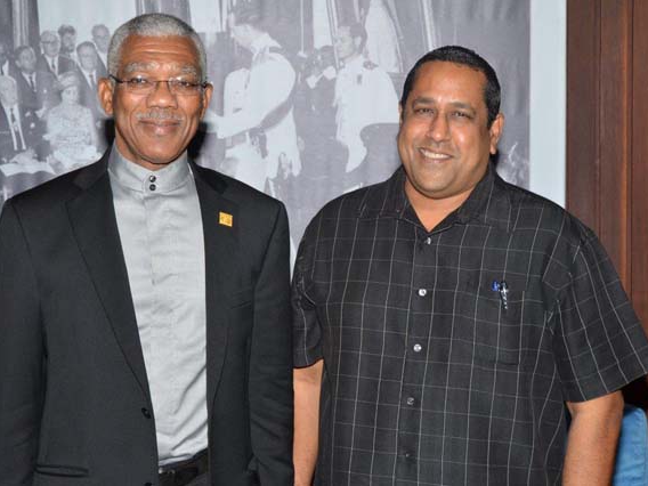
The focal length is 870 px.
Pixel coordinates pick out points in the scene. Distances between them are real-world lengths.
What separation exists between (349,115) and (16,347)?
1.48 m

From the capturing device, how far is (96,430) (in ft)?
5.72

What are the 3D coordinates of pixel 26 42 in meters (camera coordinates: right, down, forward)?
(-0.97, -0.65, 2.82)

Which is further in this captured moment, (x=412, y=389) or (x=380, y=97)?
(x=380, y=97)

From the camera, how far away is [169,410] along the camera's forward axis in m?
1.80

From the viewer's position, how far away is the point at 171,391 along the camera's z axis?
180cm

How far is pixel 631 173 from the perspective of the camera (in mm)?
2773

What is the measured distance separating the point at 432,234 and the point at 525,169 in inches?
39.5

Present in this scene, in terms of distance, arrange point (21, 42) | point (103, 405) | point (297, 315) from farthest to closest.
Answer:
point (21, 42) → point (297, 315) → point (103, 405)

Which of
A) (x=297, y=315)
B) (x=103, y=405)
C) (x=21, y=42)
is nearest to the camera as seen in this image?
(x=103, y=405)

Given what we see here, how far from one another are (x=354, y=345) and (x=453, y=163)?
1.52 ft

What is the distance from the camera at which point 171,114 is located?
1.82 meters

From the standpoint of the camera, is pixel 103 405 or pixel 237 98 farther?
pixel 237 98

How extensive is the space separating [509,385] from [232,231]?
0.69 meters

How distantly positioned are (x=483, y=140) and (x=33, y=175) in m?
1.60

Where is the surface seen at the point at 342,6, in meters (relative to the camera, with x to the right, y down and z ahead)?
(0.06, -0.77, 2.82)

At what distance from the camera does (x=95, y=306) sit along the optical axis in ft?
5.71

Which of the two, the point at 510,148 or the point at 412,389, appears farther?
the point at 510,148

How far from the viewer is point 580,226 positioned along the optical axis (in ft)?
6.29

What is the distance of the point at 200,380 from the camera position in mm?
1834

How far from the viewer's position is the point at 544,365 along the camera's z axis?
74.7 inches

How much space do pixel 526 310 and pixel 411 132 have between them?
0.46 m

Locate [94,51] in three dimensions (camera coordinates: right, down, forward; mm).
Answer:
(-751, -624, 2834)
